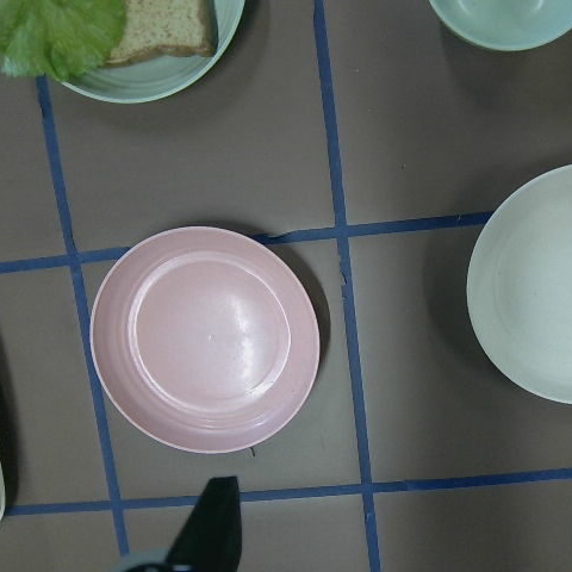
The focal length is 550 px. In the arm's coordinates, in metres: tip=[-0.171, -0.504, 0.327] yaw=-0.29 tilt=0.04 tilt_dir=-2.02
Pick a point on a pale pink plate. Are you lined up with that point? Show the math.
Pale pink plate: at (206, 333)
Spot straight below the gripper: (378, 296)
Error right in the picture: about -0.157 m
Error up in the picture: about -0.032 m
Picture right, in the arm's axes = (cos(yaw), sin(yaw)) = (cos(-0.29), sin(-0.29)) = (0.958, -0.286)
Picture up, in the arm's axes = (-sin(yaw), cos(yaw)) = (0.286, 0.958)
Move = error right * picture right + error up * picture up = -0.157 * (0.958, -0.286) + (-0.032) * (0.286, 0.958) = (-0.160, 0.014) m
New position = tip + move = (-0.171, -0.504) + (-0.160, 0.014) = (-0.331, -0.490) m
Length of the move = sqrt((-0.160)^2 + 0.014^2) = 0.161 m
Lined up (within 0.02 m)? 0.161 >= 0.02, so no
